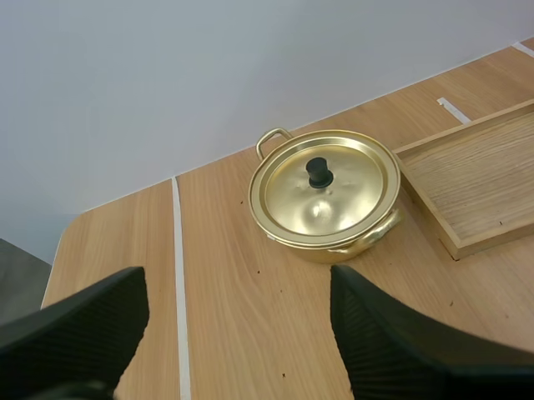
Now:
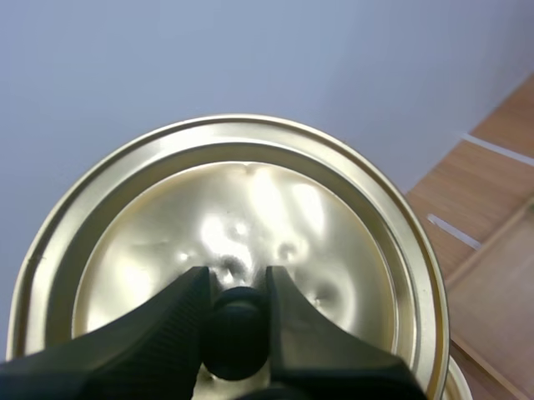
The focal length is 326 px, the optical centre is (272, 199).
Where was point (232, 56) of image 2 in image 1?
out of view
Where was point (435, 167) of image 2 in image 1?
[468, 64]
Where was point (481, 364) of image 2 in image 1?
[422, 199]
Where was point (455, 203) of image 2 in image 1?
[471, 93]
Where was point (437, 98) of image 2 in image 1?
out of view
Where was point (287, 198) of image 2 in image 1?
out of view
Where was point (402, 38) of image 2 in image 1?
out of view
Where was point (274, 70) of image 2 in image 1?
out of view
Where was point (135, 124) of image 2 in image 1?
out of view
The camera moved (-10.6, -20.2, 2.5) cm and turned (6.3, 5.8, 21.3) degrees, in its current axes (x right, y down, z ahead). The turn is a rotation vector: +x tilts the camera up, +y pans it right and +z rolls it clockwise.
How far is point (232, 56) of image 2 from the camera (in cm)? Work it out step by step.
In image 1: out of view, so can't triangulate
Depth ≈ 27.3 cm
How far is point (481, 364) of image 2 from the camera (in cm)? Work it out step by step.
In image 1: (422, 199)
Lens distortion: small
Without the rotation = (422, 199) rotated by (-6.3, -5.8, -21.3) degrees = (381, 187)
Parallax in y = 187 - 364 = -177 px
Pixels from centre = 187 - 199 = -12 px
Depth = (focal length × move down - pixels from centre × move ahead) / parallax = (326 × (-20.2) - (-12) × 2.5) / (-177) = (-6585.2 - (-30)) / (-177) = -6555.2 / (-177) = 37.0 cm
